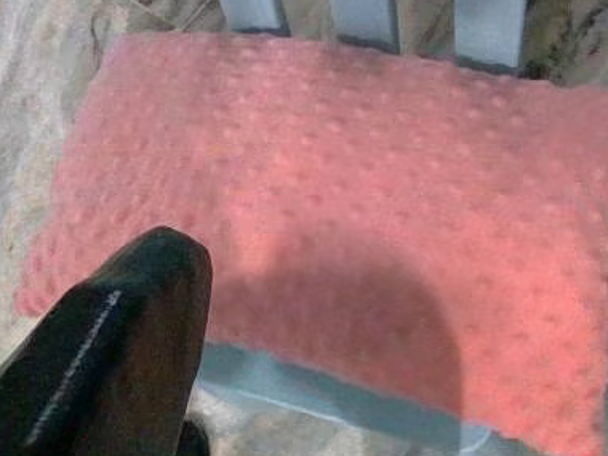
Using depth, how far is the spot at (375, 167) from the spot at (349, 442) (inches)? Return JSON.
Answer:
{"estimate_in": 16.3}
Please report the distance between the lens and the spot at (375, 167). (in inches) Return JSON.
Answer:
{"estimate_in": 15.4}
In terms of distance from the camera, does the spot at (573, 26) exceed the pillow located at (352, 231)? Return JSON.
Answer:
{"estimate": true}
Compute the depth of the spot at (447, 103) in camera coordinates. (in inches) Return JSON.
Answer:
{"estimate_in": 15.7}
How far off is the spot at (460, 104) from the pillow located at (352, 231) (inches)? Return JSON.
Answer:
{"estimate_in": 4.1}
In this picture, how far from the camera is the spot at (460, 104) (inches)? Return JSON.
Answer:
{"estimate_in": 15.6}
